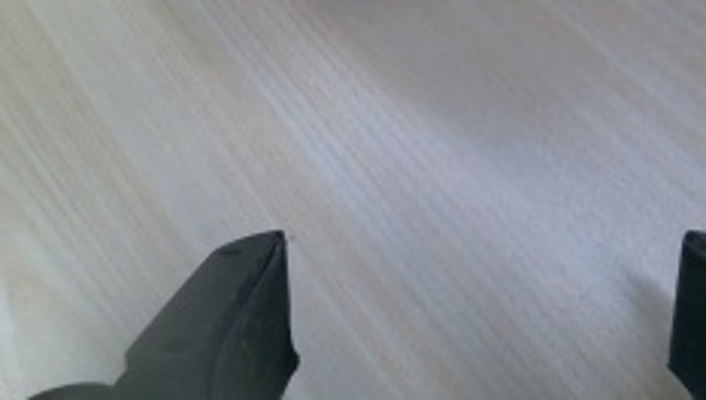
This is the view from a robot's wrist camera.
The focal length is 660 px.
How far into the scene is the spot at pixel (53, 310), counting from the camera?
0.153 metres
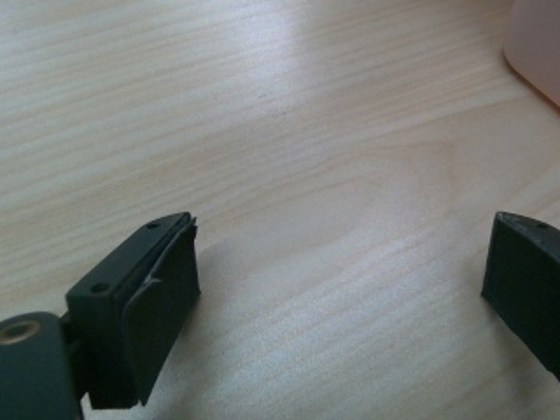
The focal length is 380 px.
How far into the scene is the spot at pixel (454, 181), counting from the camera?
0.118 metres
